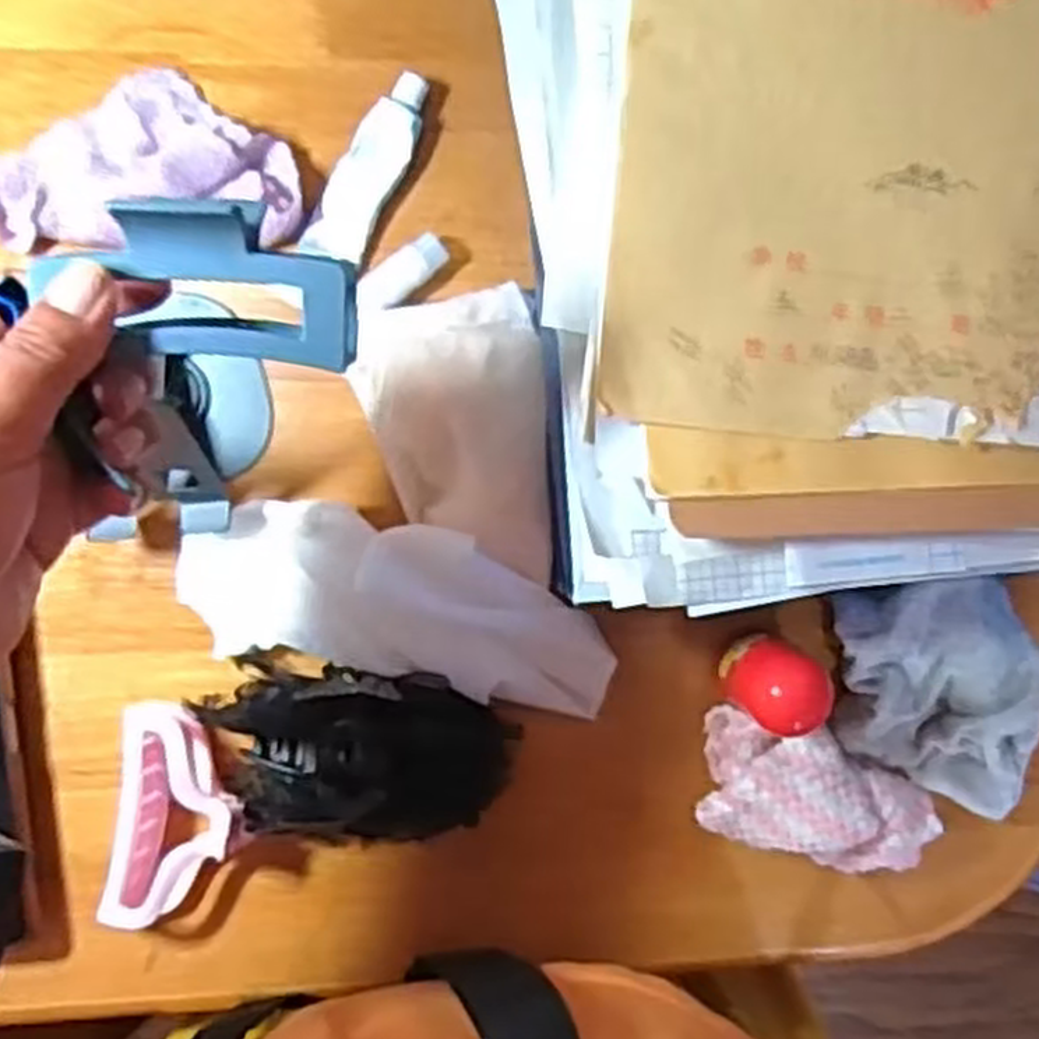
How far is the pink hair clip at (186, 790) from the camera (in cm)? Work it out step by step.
Edges: (177, 704), (146, 931)
Physical size ≈ 10.0 cm
Size in pixels = sqrt((177 - 146)^2 + (931 - 704)^2) = 229 px
Focal length ≈ 1100 px
Depth = focal length * physical size / size in pixels = 1100 * 10.0 / 229 = 48.0 cm
